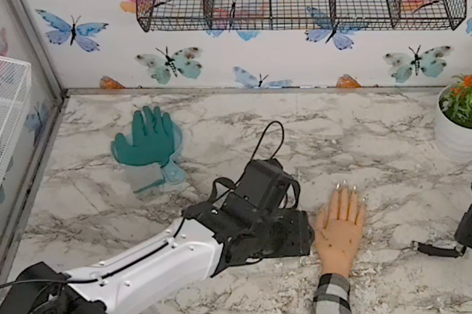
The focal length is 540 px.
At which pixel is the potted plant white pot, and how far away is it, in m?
(471, 107), 0.998 m
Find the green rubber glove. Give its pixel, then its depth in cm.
(157, 138), 114.1 cm
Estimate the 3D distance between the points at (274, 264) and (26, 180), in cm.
57.3
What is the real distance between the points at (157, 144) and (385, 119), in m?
0.488
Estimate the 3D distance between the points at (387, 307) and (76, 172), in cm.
65.7
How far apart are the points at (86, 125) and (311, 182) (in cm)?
50.6
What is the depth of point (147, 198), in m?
1.053
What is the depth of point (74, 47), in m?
1.179
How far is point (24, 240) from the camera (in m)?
0.998
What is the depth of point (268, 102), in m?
1.227
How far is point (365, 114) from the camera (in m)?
1.197
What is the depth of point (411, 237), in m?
0.997
